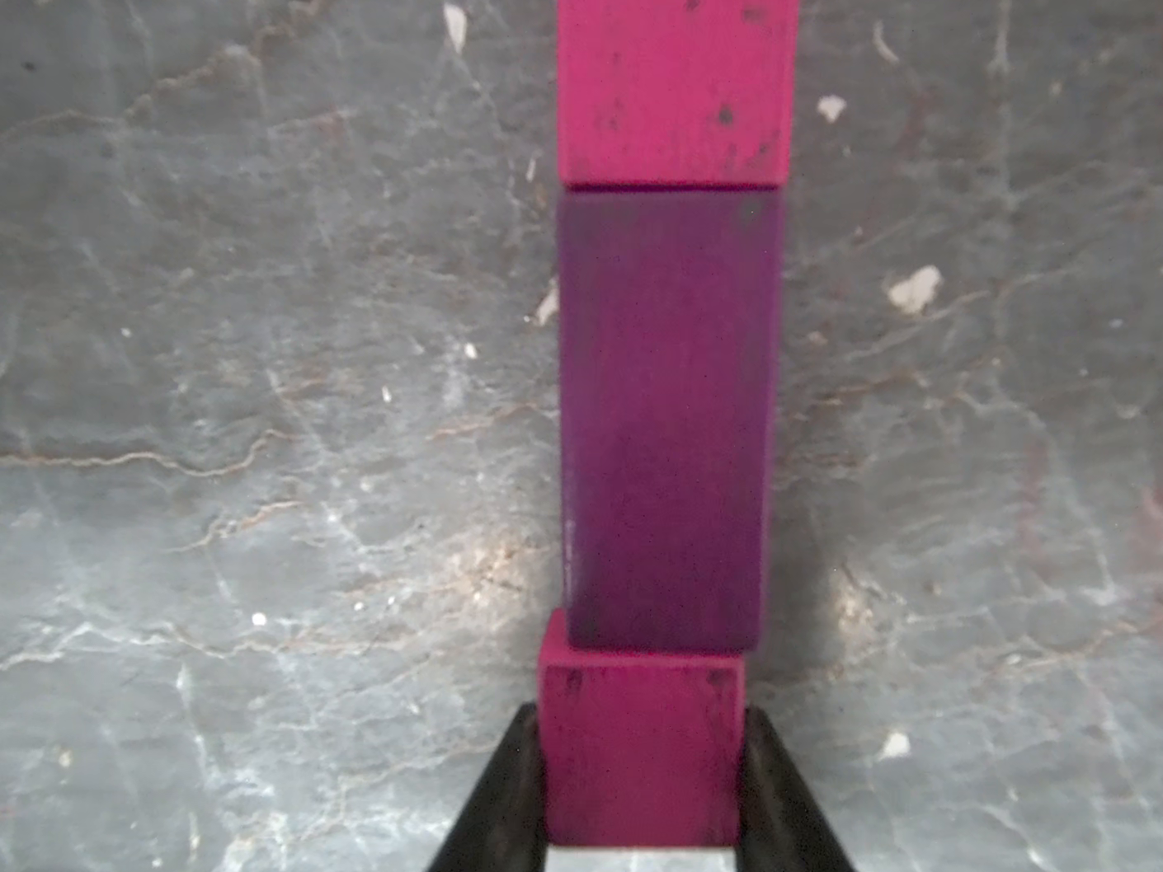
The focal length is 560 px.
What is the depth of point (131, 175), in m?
0.087
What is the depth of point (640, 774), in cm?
8.2
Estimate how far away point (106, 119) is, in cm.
8.5
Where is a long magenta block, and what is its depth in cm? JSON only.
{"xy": [638, 717], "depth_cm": 8.0}
